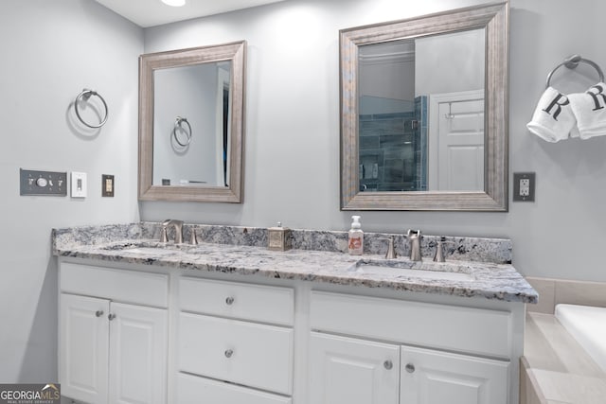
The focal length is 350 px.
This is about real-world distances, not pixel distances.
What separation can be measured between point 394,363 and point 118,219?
174 cm

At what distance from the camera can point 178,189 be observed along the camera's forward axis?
213cm

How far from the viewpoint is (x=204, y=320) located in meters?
1.45

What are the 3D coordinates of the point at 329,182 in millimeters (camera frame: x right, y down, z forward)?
(135, -103, 1832)

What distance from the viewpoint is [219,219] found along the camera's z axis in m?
2.06

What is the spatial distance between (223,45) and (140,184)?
99 centimetres

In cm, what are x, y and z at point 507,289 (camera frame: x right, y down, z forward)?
(62, 27, 108)

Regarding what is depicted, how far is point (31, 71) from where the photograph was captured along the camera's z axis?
1.66m

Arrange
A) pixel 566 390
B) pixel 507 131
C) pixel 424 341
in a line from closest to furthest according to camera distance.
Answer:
pixel 566 390, pixel 424 341, pixel 507 131

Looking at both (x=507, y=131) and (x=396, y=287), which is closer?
(x=396, y=287)

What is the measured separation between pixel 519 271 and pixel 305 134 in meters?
1.18

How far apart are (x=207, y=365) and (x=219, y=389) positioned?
101 millimetres

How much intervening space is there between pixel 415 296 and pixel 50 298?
1.74m

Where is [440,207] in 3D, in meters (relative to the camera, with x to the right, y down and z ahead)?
(0.63, 0.03, 1.62)

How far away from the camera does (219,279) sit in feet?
4.75

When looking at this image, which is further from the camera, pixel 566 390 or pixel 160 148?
pixel 160 148

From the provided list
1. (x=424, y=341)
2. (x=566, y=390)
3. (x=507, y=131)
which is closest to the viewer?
(x=566, y=390)

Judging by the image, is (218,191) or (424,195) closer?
(424,195)

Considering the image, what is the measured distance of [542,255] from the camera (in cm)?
150

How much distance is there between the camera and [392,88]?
169 centimetres

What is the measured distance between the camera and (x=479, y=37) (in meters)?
1.55

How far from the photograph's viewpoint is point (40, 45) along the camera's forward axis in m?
1.69

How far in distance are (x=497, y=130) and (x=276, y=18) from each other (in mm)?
1275
